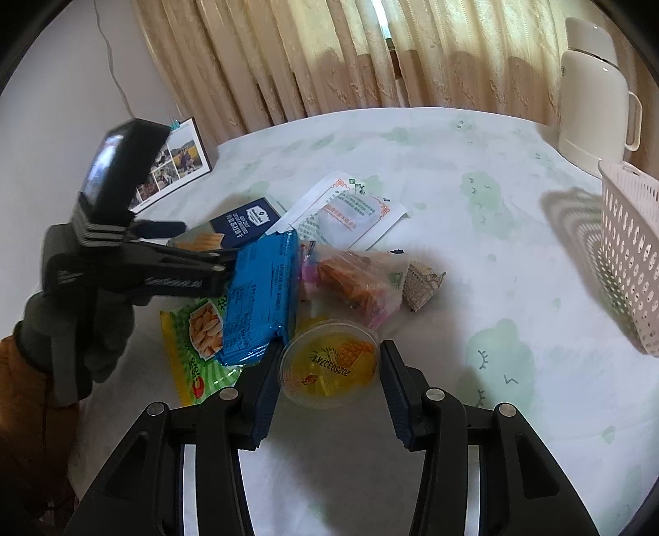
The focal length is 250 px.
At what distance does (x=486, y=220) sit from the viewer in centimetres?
17.5

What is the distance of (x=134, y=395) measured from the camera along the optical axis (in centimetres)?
14.5

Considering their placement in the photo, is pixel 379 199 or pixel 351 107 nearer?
pixel 379 199

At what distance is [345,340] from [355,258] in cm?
5.5

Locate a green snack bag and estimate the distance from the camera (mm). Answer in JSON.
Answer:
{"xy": [190, 330], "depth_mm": 157}

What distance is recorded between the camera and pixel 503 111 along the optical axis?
531 millimetres

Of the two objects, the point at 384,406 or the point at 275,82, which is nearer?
the point at 384,406

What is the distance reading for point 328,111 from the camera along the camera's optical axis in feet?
2.642

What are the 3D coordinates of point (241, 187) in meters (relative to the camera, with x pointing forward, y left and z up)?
(0.344, 0.132, 0.136)

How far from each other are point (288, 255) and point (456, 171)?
21.2 centimetres

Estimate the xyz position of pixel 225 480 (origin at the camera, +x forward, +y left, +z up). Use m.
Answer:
(0.041, 0.024, -0.046)

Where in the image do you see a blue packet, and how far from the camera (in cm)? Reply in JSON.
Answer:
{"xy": [264, 297], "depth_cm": 13.1}

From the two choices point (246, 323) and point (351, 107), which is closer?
point (246, 323)

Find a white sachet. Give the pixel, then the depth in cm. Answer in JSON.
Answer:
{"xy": [346, 215], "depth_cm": 18.7}

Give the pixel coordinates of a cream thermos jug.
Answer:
[589,95]

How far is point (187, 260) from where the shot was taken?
0.141m

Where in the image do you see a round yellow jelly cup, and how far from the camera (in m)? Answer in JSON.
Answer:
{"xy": [330, 363], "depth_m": 0.107}

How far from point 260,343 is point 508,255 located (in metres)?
0.169

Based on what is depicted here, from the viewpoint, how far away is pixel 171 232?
21.7 cm

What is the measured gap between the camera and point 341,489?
87mm

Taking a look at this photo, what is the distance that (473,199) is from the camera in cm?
19.7

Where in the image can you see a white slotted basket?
(630,256)

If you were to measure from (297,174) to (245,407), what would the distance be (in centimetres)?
30.7
